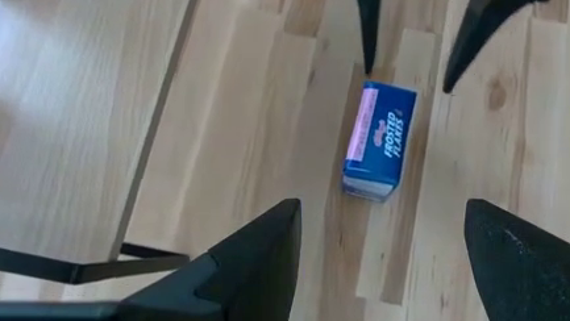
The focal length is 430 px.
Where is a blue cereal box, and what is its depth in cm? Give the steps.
Location: (371, 169)
Endpoints: (352, 135), (404, 148)
Span in pixels = √((404 - 352)² + (148 - 135)²) = 54 px
Physical span ≈ 3.8 cm
Depth = focal length × physical span / span in pixels = 430 × 3.8 / 54 = 30.3 cm
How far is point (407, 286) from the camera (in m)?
0.40
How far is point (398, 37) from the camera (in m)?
0.46
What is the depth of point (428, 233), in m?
0.41
